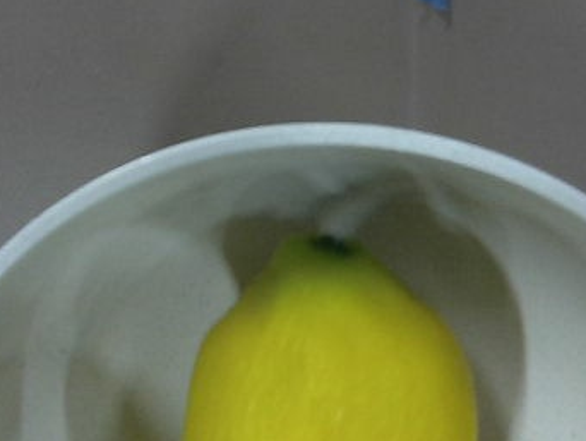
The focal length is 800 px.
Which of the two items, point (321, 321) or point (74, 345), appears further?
point (74, 345)

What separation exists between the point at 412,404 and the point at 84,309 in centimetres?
8.1

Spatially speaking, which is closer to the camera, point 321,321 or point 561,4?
point 321,321

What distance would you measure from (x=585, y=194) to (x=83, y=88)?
0.122 metres

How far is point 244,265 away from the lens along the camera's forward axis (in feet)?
0.628

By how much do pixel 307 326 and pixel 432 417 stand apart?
2.8 centimetres

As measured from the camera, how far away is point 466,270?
7.48 inches

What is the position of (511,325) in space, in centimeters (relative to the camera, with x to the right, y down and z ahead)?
(5.3, 2.5, 19.3)

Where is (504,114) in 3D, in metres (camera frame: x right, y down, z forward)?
(0.050, -0.025, 0.186)

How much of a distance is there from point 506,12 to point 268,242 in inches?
3.02

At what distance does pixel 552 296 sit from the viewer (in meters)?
0.191

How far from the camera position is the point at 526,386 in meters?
0.195

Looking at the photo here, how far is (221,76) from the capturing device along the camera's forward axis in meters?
0.189

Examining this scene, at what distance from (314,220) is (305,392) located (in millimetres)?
55

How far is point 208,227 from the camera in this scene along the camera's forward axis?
18.9 centimetres

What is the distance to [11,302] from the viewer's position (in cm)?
17.0

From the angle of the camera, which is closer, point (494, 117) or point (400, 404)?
point (400, 404)

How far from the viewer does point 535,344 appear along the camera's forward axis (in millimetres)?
193

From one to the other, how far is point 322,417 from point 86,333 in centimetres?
7.0

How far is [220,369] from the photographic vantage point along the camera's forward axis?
153 millimetres

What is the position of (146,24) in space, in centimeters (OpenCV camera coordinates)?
(-3.5, -4.7, 18.8)
